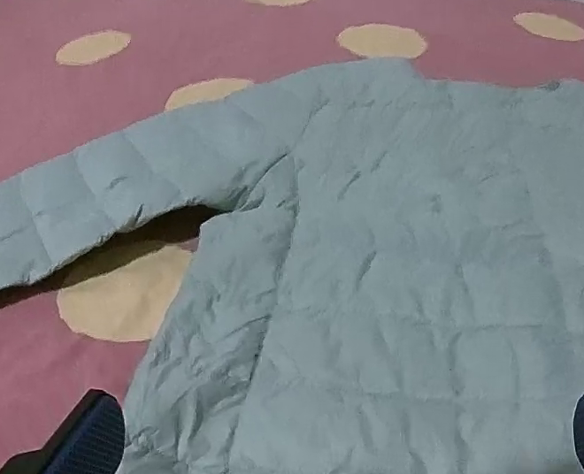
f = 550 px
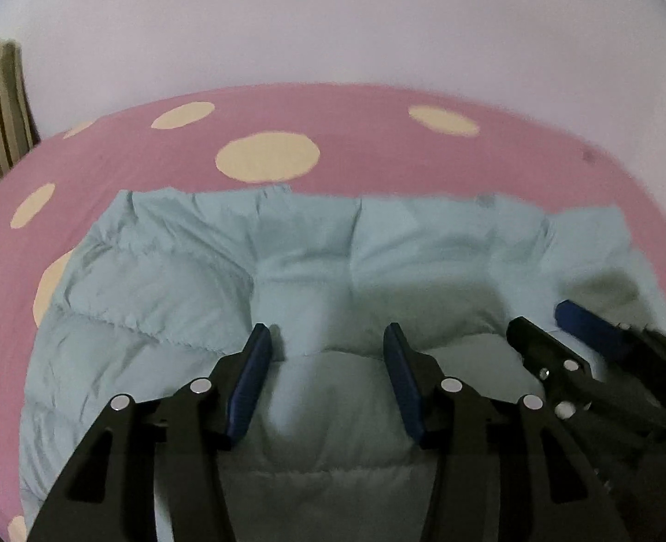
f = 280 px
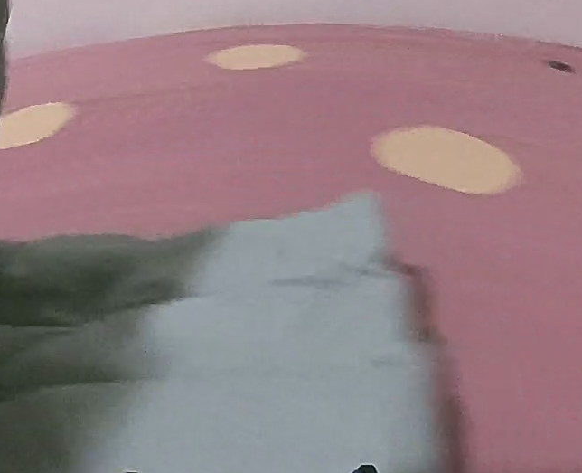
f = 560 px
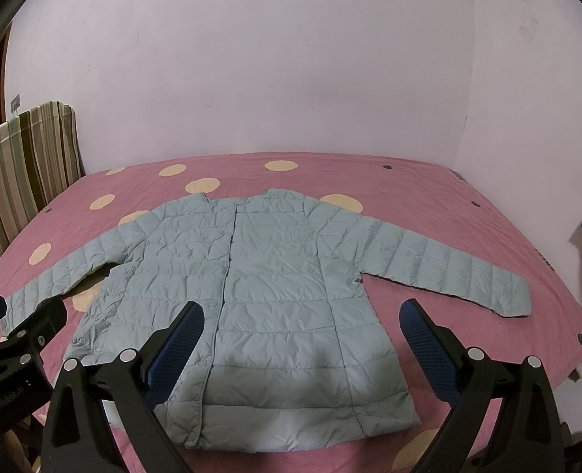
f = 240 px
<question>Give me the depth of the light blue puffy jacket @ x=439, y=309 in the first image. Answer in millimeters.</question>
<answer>305 millimetres</answer>
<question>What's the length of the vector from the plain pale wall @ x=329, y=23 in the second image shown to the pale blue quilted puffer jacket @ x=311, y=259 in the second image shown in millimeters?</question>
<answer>449 millimetres</answer>
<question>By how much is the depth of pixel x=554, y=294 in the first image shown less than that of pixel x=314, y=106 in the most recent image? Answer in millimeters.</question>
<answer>467 millimetres</answer>
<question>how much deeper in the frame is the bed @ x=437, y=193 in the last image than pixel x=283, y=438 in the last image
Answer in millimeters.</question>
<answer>482 millimetres</answer>
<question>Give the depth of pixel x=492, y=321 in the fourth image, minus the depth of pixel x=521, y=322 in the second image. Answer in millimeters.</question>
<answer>154 millimetres</answer>
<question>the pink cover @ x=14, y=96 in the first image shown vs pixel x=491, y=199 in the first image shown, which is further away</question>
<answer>the pink cover @ x=14, y=96 in the first image shown</answer>
